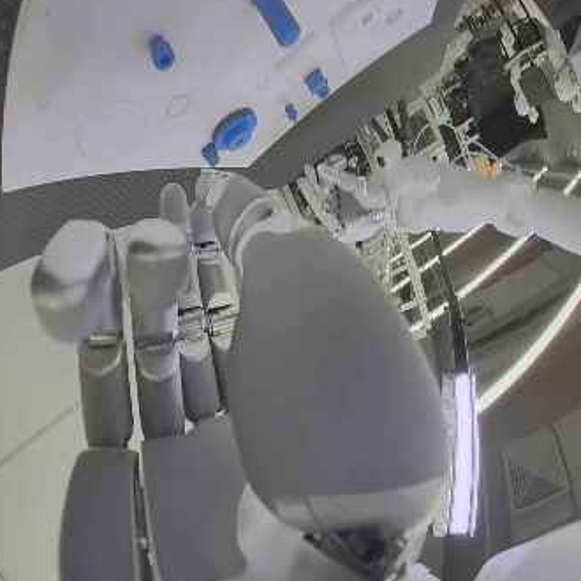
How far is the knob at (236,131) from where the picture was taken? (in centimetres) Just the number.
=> 25.3
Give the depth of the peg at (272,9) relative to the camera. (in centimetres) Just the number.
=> 10.3
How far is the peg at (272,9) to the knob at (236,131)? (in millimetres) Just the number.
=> 161
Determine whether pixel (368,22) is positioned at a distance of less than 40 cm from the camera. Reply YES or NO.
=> YES.
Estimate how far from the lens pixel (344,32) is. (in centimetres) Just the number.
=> 19.2
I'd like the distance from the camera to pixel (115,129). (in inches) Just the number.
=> 5.8
